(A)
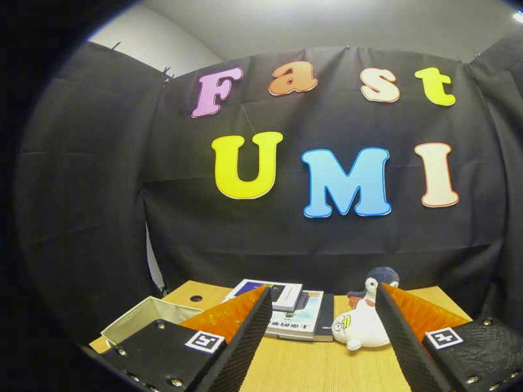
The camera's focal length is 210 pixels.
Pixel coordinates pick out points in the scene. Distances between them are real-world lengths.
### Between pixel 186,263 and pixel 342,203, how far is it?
I'd say 869 millimeters.

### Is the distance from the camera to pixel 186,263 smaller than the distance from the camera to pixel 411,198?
no

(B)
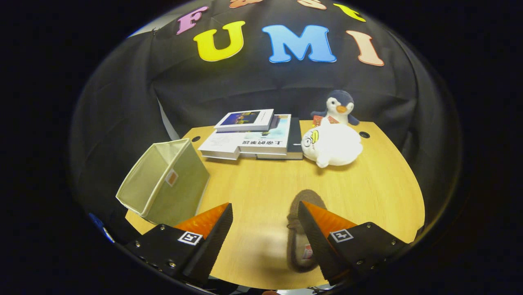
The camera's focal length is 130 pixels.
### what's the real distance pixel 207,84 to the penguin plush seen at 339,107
About 743 millimeters, straight-line.

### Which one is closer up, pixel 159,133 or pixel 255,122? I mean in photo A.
Pixel 255,122 is nearer.

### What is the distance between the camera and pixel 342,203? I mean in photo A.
It's roughly 802 millimeters from the lens.

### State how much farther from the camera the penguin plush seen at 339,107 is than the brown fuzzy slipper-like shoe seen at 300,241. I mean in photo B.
Depth difference is 201 millimeters.

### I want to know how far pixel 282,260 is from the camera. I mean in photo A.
It's about 883 millimeters away.

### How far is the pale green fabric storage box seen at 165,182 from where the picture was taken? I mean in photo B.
Somewhere near 229 millimeters.

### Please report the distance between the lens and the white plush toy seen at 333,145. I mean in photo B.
Approximately 347 millimeters.

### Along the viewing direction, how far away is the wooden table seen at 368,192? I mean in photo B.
Estimated at 280 millimeters.

